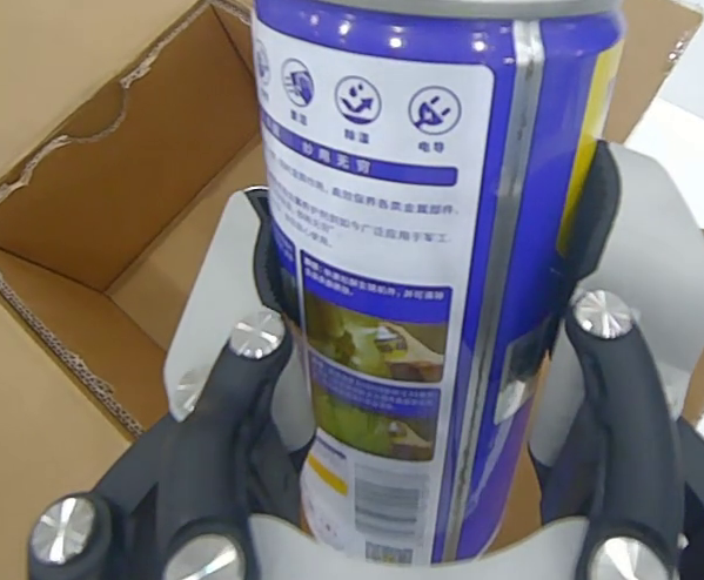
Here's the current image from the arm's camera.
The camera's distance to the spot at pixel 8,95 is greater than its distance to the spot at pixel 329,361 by 0.272 m.
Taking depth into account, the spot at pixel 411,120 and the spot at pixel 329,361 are 0.051 m apart.
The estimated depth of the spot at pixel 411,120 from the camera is 0.076 m.
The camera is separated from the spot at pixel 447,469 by 0.122 m.
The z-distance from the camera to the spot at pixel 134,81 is 0.394 m.
